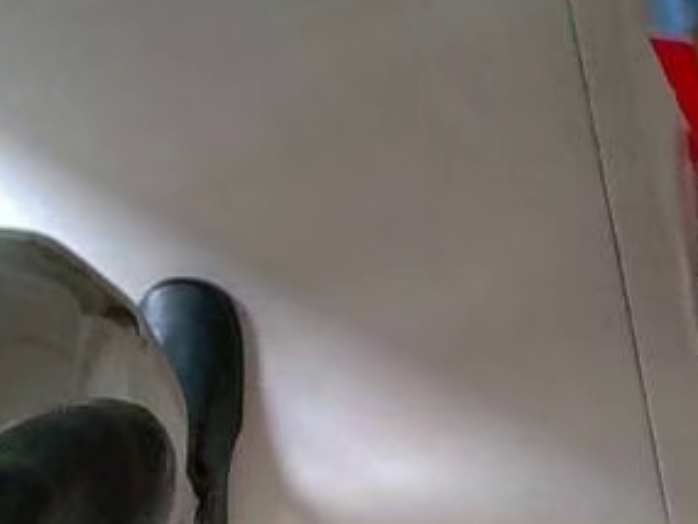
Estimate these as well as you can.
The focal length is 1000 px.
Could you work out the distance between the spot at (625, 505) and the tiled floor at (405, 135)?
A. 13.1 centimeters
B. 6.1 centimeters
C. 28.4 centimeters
C
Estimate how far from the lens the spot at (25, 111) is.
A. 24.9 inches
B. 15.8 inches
A
